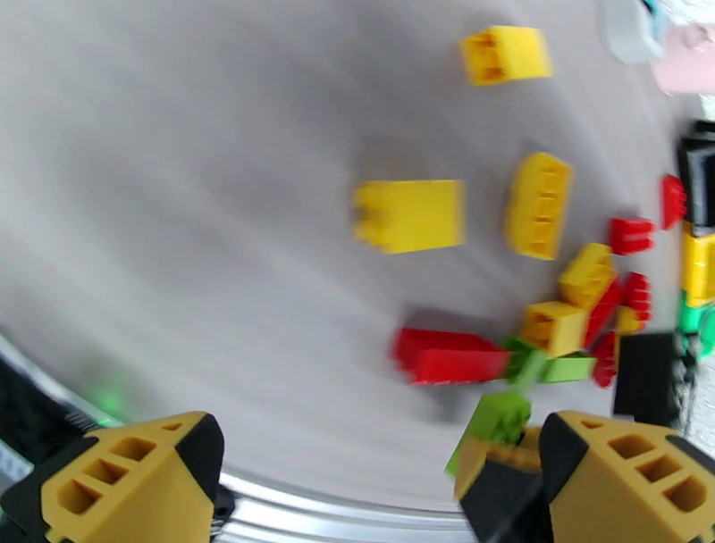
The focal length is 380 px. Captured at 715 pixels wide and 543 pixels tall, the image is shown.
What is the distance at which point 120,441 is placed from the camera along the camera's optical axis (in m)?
0.065

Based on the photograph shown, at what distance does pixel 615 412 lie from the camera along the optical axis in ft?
0.437

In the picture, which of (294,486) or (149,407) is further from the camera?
(294,486)

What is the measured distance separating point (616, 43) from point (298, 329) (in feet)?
1.150

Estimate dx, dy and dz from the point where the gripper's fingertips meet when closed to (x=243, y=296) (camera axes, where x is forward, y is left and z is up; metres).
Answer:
(0.085, 0.063, 0.032)

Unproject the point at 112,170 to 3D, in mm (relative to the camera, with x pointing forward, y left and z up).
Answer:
(136, 117, 43)

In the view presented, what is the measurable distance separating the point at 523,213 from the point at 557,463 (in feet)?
0.535

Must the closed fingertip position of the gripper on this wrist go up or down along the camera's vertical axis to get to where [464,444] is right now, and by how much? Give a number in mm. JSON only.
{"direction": "down", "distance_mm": 59}

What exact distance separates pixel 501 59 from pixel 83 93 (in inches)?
8.42

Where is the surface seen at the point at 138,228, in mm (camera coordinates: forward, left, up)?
(147, 106, 16)

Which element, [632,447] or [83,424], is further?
[83,424]

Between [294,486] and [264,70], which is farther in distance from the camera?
[294,486]

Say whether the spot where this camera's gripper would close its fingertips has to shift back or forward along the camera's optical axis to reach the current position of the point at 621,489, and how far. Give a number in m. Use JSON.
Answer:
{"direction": "back", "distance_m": 0.040}

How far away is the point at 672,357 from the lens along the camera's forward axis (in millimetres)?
115

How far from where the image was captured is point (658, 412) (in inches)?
4.48

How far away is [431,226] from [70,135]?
181 mm

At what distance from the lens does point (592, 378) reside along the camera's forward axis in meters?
0.329

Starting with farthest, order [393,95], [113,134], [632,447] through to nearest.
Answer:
1. [393,95]
2. [113,134]
3. [632,447]

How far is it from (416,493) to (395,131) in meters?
0.264

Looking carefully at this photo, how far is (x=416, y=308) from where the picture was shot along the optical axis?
216 millimetres

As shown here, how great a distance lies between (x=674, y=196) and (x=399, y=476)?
0.412m

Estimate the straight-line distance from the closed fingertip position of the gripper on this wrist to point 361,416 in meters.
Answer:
0.136

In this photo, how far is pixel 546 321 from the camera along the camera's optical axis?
0.801 feet

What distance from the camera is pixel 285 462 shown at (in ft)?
0.668

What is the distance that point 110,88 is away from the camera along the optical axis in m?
0.126

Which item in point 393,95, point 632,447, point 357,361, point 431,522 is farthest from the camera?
point 431,522

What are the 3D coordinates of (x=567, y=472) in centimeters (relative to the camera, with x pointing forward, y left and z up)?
(7.4, -5.1, -5.3)
